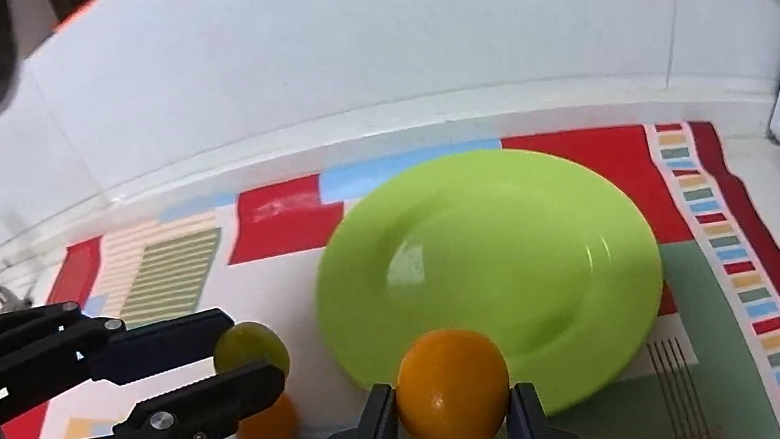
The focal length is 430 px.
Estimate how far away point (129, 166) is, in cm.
34.1
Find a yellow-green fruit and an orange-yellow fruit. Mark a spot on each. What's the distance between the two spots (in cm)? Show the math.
Yellow-green fruit: at (244, 342), depth ≈ 15.0 cm
Orange-yellow fruit: at (451, 390), depth ≈ 10.3 cm
Offset in the image plane ≈ 7.9 cm
Depth offset = 15.0 − 10.3 = 4.7 cm
Distance = √(offset in the image plane² + depth offset²) = √(7.9² + 4.7²) = 9.2 cm
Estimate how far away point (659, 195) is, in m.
0.30
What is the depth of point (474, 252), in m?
0.29
